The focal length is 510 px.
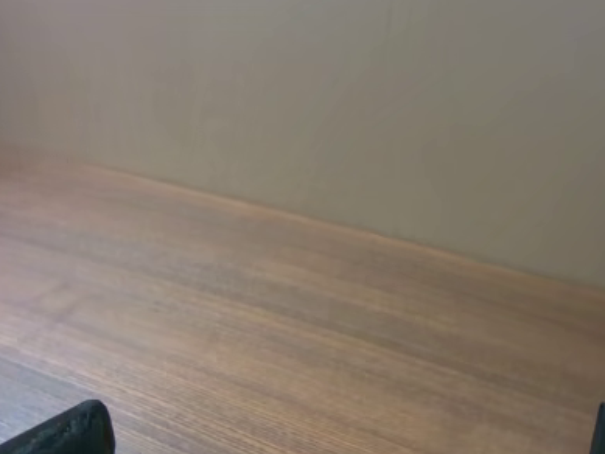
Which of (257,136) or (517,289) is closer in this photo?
(517,289)

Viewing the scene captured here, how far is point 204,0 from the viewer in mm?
662

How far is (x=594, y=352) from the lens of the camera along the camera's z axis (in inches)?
17.34

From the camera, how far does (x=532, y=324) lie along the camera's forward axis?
48.0cm

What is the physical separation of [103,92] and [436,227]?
524mm

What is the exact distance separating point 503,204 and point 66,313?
470 millimetres

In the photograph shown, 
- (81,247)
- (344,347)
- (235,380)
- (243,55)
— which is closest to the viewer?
(235,380)

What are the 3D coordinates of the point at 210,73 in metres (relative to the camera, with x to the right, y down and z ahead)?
(-0.119, -0.203, 0.695)

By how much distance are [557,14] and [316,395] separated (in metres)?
0.442

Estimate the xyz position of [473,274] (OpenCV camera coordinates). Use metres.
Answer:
(0.201, 0.056, 0.573)

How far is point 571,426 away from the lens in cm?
35.4

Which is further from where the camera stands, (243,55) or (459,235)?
(243,55)

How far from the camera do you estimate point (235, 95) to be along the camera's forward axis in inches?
27.13

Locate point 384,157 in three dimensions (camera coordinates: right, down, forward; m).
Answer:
(0.104, -0.086, 0.626)

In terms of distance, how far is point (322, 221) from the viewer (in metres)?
0.687

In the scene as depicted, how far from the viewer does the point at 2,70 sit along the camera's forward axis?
33.62 inches

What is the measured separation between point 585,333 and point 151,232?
49.1cm

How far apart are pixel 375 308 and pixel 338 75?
11.59 inches

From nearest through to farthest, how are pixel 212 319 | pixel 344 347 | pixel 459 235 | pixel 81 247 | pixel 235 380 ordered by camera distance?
pixel 235 380
pixel 344 347
pixel 212 319
pixel 81 247
pixel 459 235

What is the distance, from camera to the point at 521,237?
583mm

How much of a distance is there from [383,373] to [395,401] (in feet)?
0.109

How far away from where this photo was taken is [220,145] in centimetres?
72.6

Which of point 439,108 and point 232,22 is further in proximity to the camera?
point 232,22
